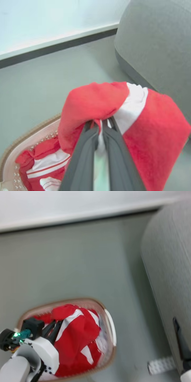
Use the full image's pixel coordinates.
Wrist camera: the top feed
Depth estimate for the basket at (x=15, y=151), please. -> 25.2 cm
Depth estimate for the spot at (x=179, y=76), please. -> 35.4 cm
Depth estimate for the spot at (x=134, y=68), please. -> 48.2 cm
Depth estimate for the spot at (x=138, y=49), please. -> 43.2 cm
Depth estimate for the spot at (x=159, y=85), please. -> 41.9 cm
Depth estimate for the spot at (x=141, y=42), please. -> 41.3 cm
